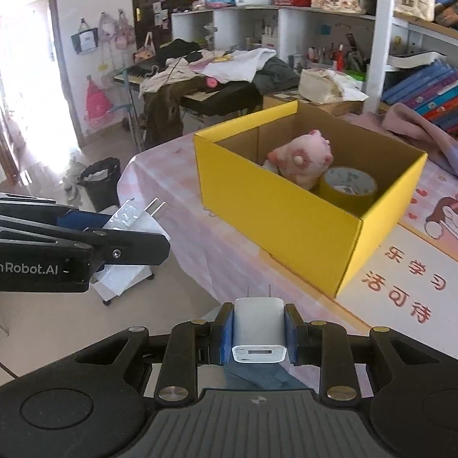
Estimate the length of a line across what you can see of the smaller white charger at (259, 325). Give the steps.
True span ≈ 3.0 cm
Edges: (259, 297), (259, 363)
Apparent span = 363 − 297 = 66 px
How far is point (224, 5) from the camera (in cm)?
89.1
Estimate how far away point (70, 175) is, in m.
1.85
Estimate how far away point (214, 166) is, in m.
0.34
